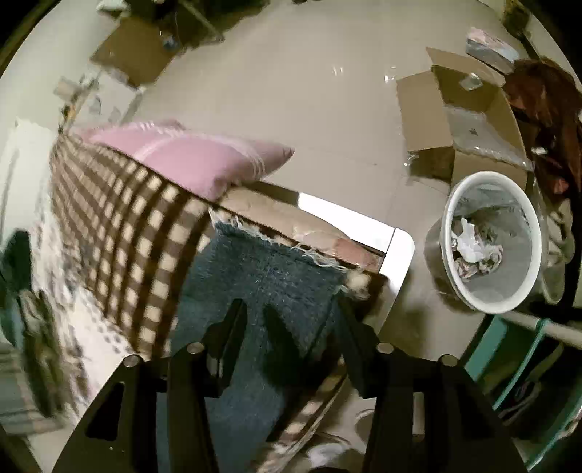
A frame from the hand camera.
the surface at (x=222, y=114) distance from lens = 89cm
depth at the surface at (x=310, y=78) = 77cm
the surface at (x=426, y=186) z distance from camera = 60cm
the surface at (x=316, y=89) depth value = 75cm
